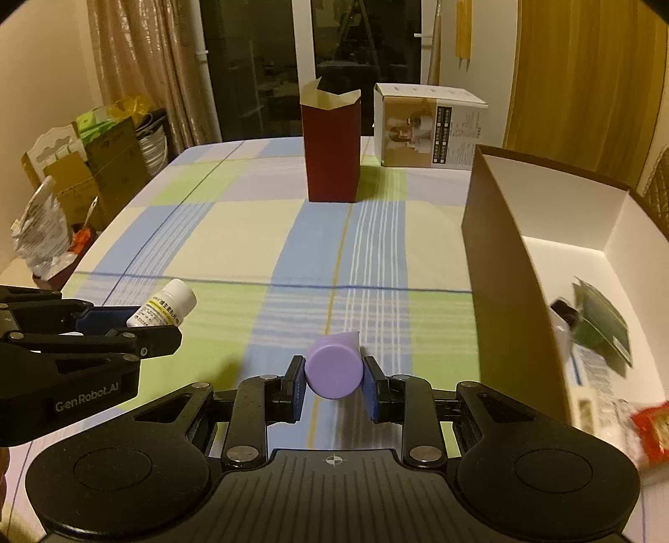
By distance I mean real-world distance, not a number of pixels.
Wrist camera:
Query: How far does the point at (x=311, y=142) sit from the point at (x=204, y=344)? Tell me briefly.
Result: roughly 0.274 m
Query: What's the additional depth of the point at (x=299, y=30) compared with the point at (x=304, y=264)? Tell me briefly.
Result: Depth difference is 0.803 m.
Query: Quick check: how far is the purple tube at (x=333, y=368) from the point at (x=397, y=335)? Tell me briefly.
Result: approx 0.156 m
